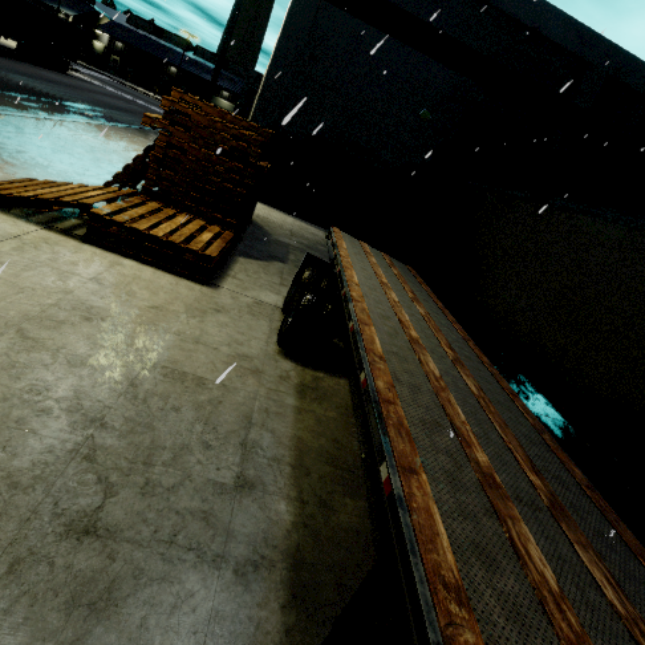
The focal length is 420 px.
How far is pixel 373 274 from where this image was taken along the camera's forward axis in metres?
6.67

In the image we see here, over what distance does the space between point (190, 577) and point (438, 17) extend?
17772 millimetres

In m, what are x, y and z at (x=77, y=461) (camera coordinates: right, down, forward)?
(-1.82, 1.02, 3.48)

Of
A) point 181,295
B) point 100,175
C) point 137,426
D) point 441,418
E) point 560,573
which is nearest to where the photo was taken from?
point 560,573

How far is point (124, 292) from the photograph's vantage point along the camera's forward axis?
238 inches

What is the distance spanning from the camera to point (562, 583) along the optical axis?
217cm

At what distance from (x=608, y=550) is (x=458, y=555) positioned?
142 centimetres

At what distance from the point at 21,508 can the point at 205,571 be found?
123 centimetres

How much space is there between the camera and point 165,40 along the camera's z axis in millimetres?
75093

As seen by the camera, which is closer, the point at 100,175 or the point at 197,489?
the point at 197,489

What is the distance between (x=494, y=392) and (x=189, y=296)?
462 centimetres

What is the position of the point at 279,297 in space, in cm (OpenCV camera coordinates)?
(-79, -49, 810)

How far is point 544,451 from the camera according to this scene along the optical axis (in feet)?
11.8

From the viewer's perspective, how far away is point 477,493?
8.27ft

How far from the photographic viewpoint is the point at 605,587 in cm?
229

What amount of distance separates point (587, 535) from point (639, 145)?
19.8 meters

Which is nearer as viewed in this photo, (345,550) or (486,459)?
(486,459)

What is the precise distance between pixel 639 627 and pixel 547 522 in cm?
60

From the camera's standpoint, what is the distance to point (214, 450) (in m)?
4.08

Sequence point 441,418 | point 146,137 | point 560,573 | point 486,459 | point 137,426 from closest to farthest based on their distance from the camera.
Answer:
point 560,573 → point 486,459 → point 441,418 → point 137,426 → point 146,137

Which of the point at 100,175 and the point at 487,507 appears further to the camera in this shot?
the point at 100,175

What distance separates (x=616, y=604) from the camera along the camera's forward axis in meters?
2.20

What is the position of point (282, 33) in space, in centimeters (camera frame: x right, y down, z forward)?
(-142, -1020, 1429)
